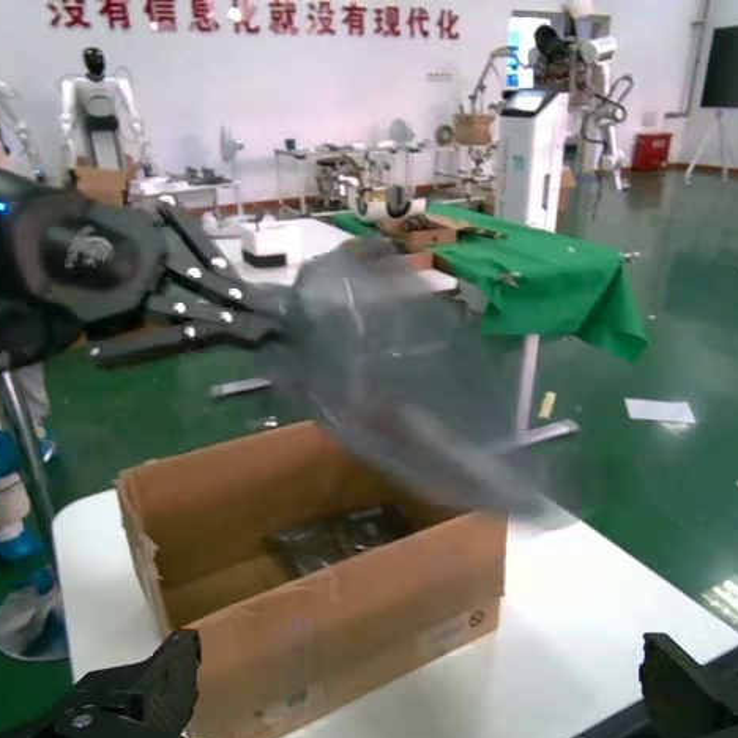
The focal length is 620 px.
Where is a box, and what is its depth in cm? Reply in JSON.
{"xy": [294, 650], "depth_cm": 50.6}
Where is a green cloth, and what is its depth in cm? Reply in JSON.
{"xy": [571, 287], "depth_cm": 196.5}
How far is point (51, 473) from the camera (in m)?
2.238
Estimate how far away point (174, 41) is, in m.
5.863
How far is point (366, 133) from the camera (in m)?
7.012
